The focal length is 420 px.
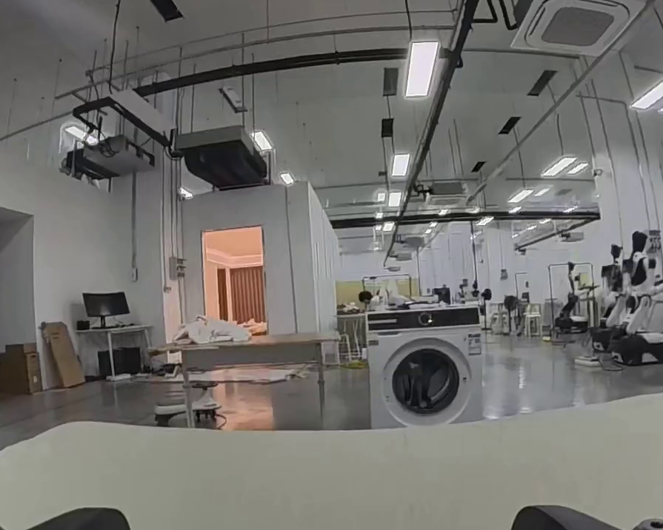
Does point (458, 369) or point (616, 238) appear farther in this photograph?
point (616, 238)

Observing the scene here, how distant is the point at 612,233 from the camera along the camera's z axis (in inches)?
246.10

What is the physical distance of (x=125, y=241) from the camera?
21.672 ft

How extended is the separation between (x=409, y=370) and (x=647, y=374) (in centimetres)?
321.0

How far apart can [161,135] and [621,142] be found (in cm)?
772.2

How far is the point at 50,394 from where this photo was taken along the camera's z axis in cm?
423.2

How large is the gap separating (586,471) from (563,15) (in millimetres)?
3852

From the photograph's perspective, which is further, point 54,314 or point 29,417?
point 54,314

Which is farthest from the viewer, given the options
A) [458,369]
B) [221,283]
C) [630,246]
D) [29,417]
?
[221,283]

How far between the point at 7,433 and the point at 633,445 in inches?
155.01

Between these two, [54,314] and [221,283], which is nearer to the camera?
[54,314]

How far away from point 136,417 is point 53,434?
8.967ft

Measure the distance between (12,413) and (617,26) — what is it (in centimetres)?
689.5

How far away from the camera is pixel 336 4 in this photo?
5515mm

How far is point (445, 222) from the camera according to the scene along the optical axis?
8.321 meters

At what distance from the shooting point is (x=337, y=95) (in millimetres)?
8364

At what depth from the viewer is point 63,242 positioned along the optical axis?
17.185ft

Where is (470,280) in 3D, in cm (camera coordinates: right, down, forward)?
(274.3, 26.2, 804.7)

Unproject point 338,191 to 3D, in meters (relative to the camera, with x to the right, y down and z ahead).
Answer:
(0.172, -1.697, 9.564)

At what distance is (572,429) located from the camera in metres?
0.815

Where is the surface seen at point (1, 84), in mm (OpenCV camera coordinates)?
(-5864, -3492, 5656)

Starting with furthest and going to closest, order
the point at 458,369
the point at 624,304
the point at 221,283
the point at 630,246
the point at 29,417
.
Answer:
the point at 221,283, the point at 630,246, the point at 624,304, the point at 29,417, the point at 458,369

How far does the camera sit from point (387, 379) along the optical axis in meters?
2.050
